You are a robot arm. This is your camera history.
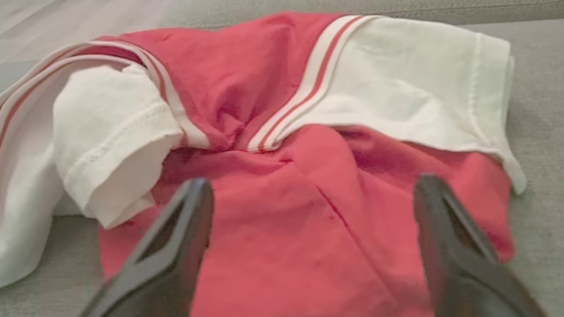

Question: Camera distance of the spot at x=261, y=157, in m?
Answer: 0.217 m.

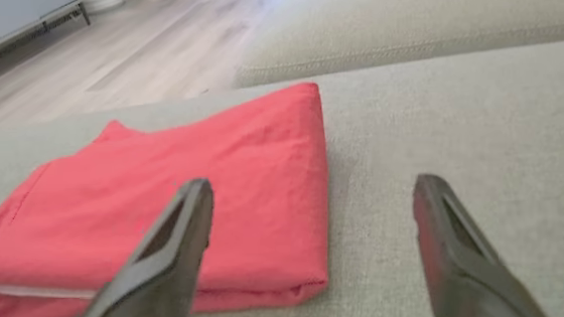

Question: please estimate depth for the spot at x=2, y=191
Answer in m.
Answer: 0.395 m.

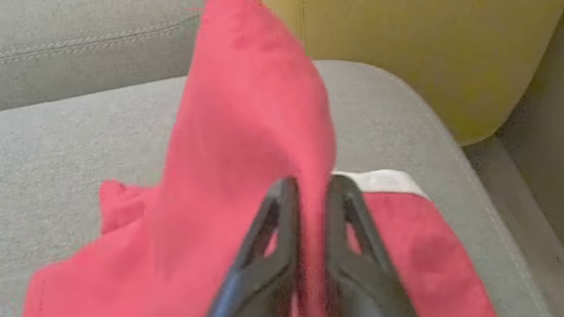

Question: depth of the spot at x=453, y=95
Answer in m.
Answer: 0.542 m.

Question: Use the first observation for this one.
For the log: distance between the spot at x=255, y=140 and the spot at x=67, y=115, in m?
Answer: 0.078 m.

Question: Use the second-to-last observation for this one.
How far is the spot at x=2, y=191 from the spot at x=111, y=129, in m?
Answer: 0.104 m.

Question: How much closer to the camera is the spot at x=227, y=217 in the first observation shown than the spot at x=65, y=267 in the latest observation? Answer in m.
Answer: 0.072 m.

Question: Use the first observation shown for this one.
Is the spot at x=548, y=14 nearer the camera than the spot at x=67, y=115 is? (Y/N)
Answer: N.

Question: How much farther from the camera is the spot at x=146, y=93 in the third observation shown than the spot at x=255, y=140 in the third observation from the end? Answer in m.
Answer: 0.159 m.

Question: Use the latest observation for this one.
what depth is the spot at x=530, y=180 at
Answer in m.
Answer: 0.681 m.

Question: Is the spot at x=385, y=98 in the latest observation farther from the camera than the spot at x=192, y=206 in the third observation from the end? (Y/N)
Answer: Y.

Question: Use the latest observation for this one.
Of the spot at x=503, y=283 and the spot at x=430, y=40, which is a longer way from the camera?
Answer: The spot at x=430, y=40.

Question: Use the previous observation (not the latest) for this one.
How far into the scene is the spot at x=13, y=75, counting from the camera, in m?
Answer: 2.403 m.

